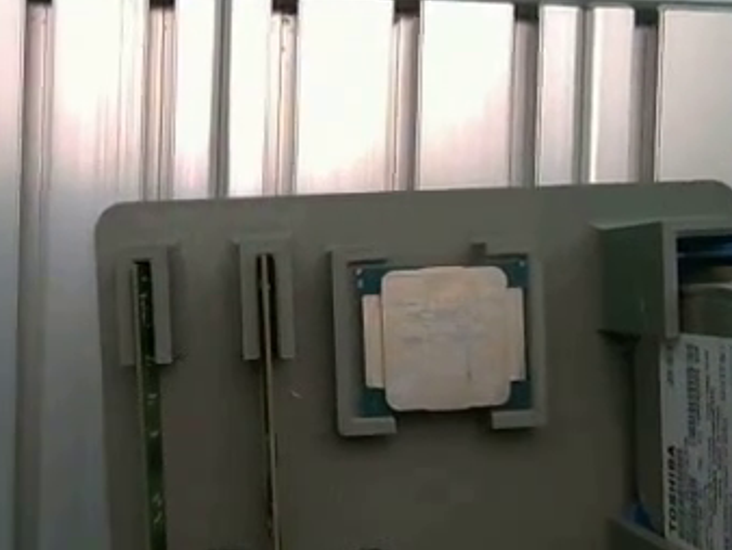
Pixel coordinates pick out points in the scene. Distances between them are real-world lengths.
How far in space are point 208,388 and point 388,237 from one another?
7.4 cm

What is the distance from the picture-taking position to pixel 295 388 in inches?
10.58

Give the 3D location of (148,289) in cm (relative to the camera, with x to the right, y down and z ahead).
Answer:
(-6.4, 0.4, 24.4)

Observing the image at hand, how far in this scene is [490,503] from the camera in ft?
0.914

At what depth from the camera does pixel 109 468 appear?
0.860ft

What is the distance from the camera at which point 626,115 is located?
0.299 m

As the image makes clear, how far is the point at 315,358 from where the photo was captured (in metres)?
0.269

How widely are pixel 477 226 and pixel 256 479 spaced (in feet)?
0.351

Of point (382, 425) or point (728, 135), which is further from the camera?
point (728, 135)

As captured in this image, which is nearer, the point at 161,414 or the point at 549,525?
the point at 161,414

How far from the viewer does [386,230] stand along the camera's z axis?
276mm

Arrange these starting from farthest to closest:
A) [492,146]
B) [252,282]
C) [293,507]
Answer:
[492,146]
[293,507]
[252,282]

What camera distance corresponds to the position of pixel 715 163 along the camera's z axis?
0.303 m

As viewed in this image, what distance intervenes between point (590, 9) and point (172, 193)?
0.498ft

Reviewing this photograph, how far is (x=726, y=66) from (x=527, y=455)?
146 millimetres

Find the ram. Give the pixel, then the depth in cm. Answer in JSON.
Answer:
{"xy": [267, 449], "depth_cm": 26.2}

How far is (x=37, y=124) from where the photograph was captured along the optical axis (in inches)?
10.64

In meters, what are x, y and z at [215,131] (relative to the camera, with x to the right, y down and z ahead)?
(-0.050, -0.047, 0.277)
